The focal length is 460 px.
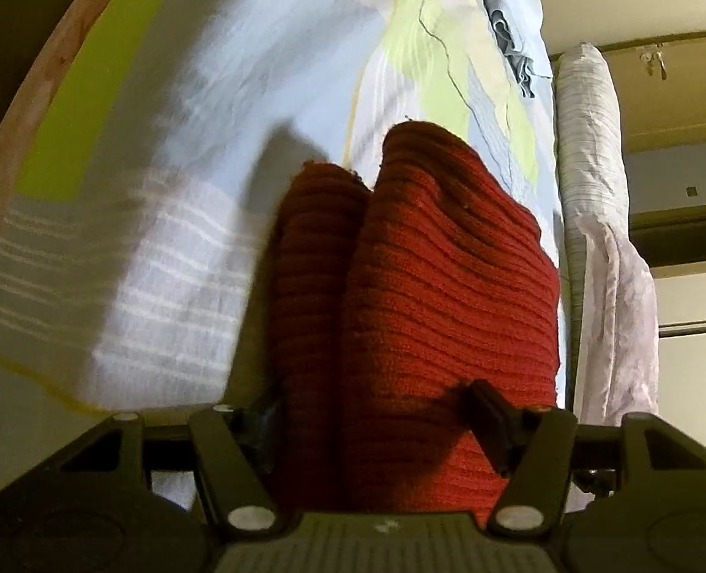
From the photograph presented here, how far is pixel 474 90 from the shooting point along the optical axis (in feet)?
1.235

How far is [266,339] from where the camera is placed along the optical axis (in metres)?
0.138

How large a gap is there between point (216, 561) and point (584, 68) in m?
1.110

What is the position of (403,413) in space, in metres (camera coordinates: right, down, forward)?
(0.014, 0.036, 0.126)

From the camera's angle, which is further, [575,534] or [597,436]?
[597,436]

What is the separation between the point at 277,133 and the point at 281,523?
0.127 metres

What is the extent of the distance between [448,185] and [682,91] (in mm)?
2367

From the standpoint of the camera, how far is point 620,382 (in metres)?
0.662

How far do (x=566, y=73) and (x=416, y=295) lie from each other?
1012 mm

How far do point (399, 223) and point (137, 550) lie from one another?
0.368ft

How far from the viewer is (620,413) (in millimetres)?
653

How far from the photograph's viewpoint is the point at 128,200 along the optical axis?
112mm

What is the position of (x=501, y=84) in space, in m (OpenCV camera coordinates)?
(0.176, -0.245, 0.494)

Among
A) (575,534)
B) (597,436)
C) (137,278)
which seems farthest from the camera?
(137,278)

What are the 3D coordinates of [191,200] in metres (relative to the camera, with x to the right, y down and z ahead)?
(-0.046, -0.024, 0.122)

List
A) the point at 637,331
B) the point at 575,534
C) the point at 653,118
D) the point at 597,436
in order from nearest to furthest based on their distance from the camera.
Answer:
1. the point at 575,534
2. the point at 597,436
3. the point at 637,331
4. the point at 653,118

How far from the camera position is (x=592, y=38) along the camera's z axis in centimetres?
164.4

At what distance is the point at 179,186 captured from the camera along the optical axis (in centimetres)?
11.9

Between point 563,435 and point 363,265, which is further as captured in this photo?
point 363,265

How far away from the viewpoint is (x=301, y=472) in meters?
0.122

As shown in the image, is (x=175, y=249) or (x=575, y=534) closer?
(x=575, y=534)

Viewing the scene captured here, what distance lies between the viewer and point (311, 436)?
125mm

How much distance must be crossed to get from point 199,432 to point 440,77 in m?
0.284
